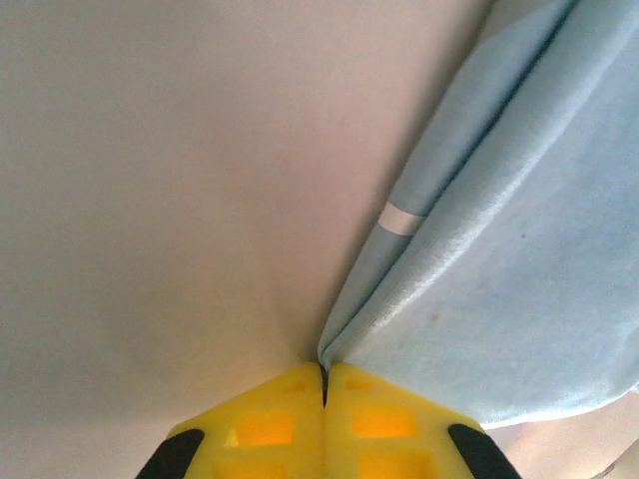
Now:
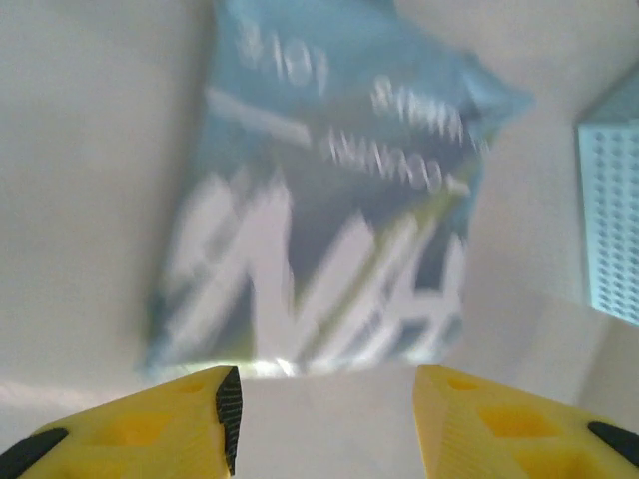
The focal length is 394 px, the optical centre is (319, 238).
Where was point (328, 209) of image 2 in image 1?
out of view
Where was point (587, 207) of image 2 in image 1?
out of view
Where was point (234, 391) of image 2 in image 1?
on the gripper
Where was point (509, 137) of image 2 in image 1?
out of view
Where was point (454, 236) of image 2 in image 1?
out of view
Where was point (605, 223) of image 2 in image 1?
out of view
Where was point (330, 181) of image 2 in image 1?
out of view
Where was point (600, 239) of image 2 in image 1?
out of view
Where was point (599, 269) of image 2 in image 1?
out of view
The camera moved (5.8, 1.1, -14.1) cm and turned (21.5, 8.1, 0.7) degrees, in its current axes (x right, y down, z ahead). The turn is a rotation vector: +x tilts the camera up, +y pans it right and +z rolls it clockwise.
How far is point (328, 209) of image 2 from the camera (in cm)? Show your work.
Same point in image 1: out of view, so can't triangulate
Depth ≈ 21.0 cm
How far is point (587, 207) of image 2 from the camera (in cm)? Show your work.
Same point in image 1: out of view, so can't triangulate
Depth ≈ 43.2 cm
